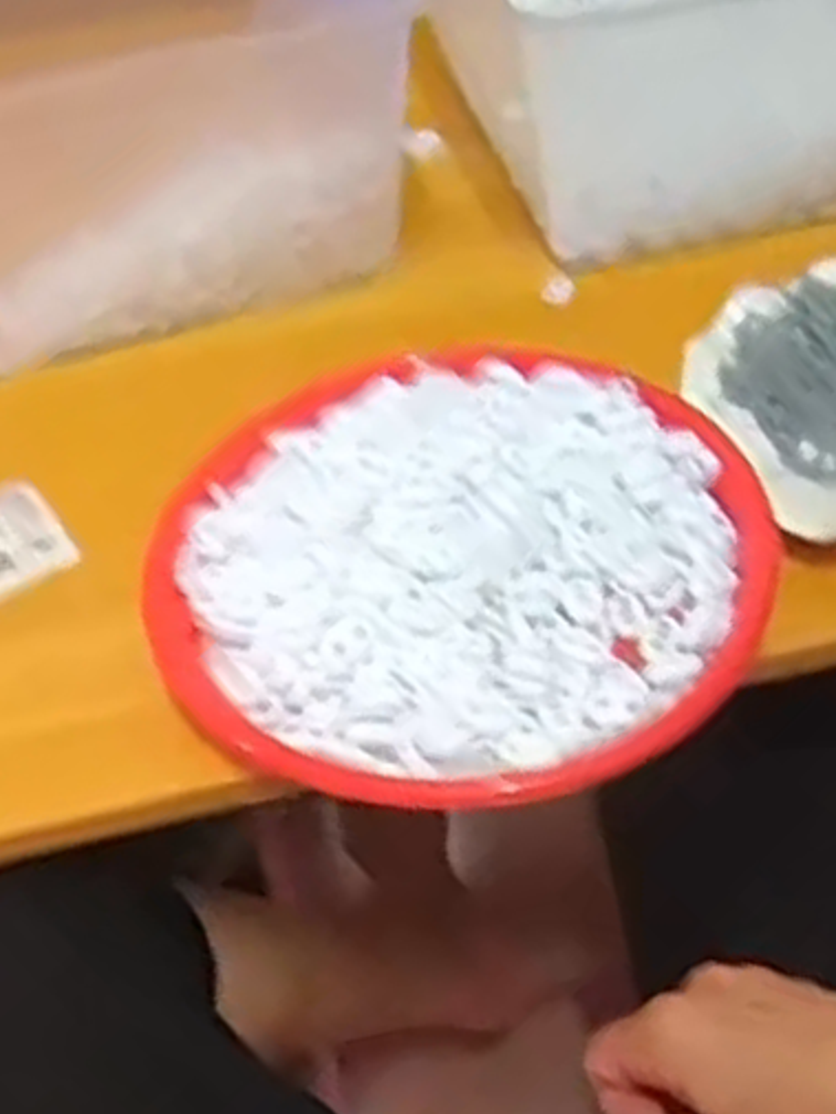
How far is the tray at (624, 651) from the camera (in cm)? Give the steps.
Edges: (145, 581), (777, 581)
True size ≈ 24.7 cm
Apparent size = 777 − 145 = 632 px
Focal length ≈ 1550 px
Depth = focal length × true size / apparent size = 1550 × 24.7 / 632 = 60.6 cm
